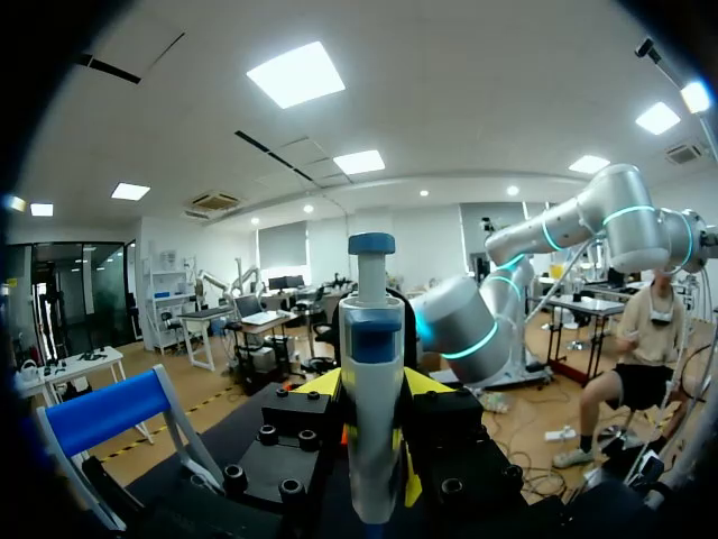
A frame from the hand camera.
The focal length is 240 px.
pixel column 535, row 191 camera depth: 368.9 centimetres.
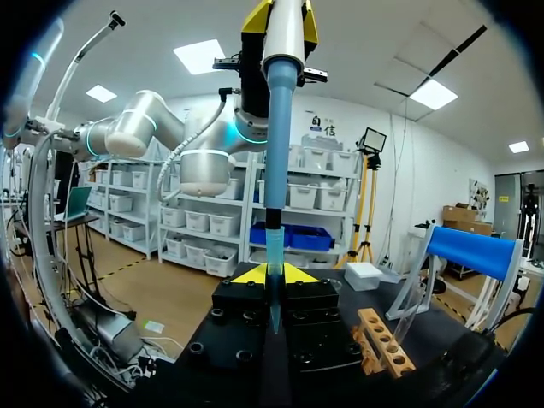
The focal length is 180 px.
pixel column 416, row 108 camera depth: 182.8 centimetres.
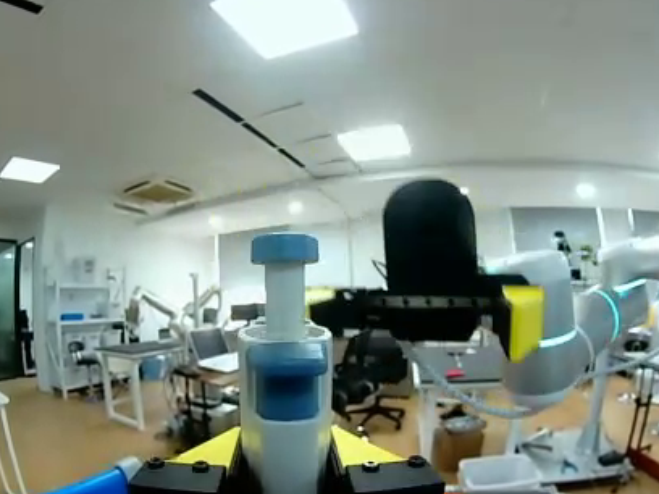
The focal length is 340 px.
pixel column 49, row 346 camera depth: 323.9 centimetres.
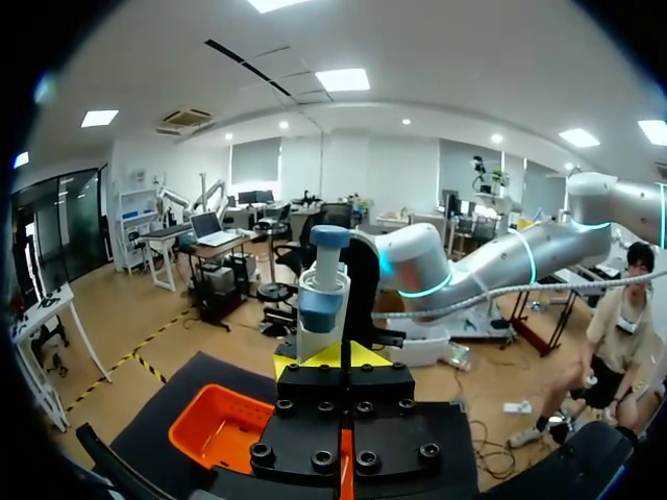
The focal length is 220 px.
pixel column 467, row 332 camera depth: 162.4 centimetres.
